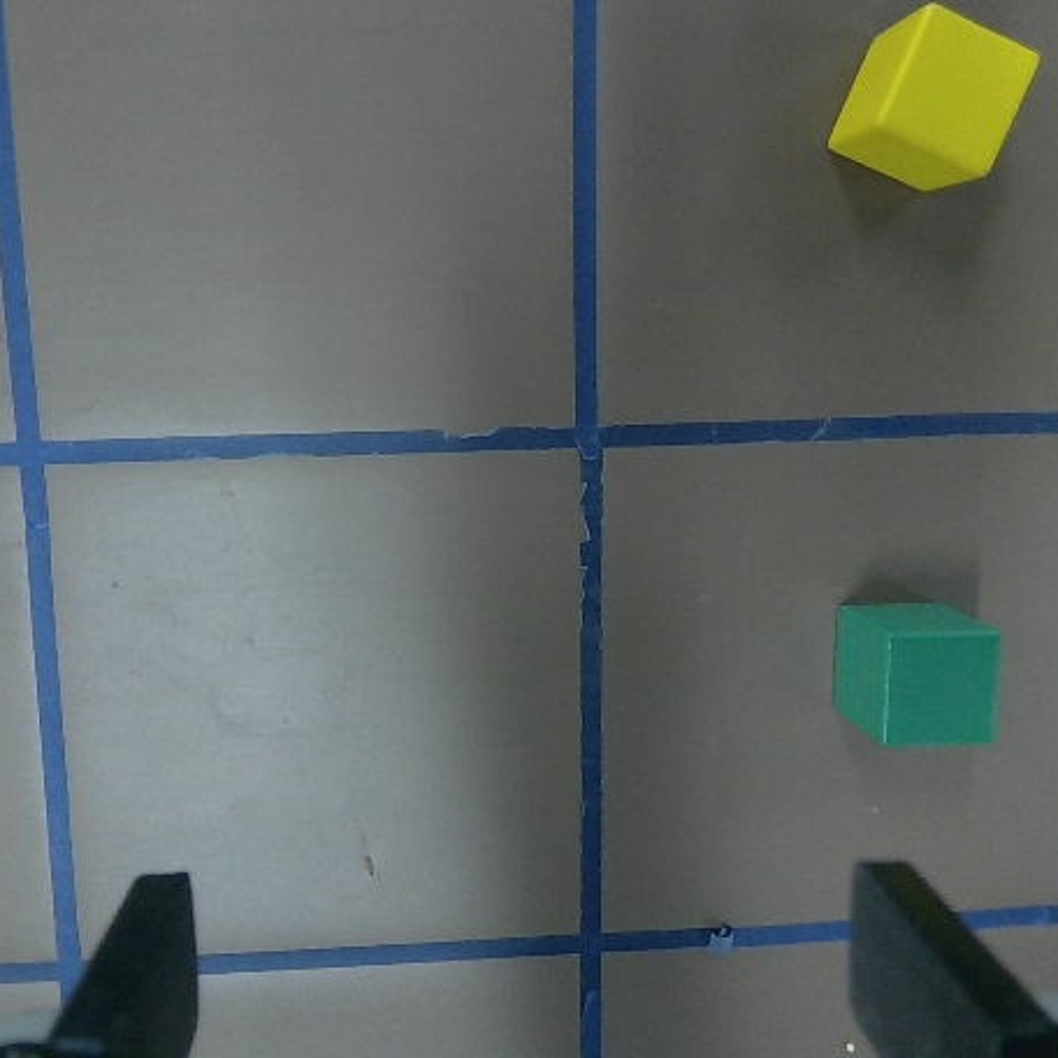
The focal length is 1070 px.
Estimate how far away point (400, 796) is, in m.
0.493
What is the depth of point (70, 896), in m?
0.492
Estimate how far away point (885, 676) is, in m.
0.445
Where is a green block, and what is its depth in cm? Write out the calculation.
Location: (917, 664)
Edges: (917, 604), (917, 743)
Span in the image = 743 - 604 = 139 px
True span ≈ 6.1 cm
Depth = focal length × true span / span in the image = 1070 × 6.1 / 139 = 47.0 cm
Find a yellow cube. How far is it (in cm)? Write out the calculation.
Location: (931, 105)
Edges: (861, 66), (1006, 133)
Span in the image = √((1006 - 861)² + (133 - 66)²) = 160 px
True span ≈ 6.4 cm
Depth = focal length × true span / span in the image = 1070 × 6.4 / 160 = 42.8 cm
